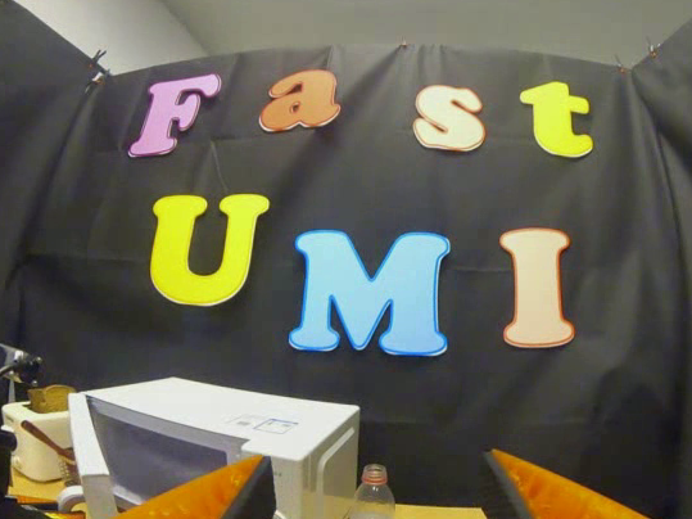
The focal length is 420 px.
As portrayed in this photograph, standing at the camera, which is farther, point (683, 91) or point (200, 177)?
point (200, 177)

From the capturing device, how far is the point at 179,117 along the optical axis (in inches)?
43.91

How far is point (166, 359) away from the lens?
0.959 metres

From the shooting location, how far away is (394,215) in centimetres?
95.8

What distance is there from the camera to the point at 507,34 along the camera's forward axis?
196.6 centimetres

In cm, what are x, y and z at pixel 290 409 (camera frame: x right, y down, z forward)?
(-9.6, 28.2, 64.3)

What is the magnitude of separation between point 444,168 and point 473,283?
1.081ft

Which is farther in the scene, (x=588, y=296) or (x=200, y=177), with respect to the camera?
(x=200, y=177)

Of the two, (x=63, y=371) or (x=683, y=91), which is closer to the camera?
(x=683, y=91)

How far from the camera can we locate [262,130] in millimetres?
1083

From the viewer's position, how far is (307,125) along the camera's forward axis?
41.91 inches

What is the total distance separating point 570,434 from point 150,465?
0.879 metres

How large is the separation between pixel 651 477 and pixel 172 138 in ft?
5.265

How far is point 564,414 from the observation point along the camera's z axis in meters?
0.739

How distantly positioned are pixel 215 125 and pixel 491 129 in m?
0.770

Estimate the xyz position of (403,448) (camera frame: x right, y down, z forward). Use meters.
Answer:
(0.123, 0.473, 0.811)

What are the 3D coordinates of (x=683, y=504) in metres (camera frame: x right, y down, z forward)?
(0.628, 0.509, 0.436)

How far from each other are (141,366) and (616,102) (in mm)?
1548

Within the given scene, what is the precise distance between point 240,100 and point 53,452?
44.29 inches

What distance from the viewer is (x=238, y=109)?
111.3cm

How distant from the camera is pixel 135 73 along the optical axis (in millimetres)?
1211
